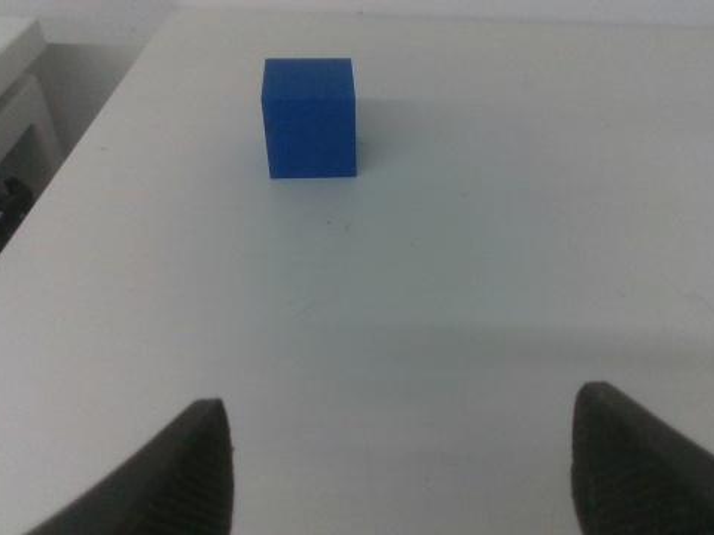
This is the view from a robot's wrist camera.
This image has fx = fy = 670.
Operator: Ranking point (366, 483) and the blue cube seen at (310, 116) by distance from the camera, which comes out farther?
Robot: blue cube seen at (310, 116)
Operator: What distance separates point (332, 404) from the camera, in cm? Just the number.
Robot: 26.8
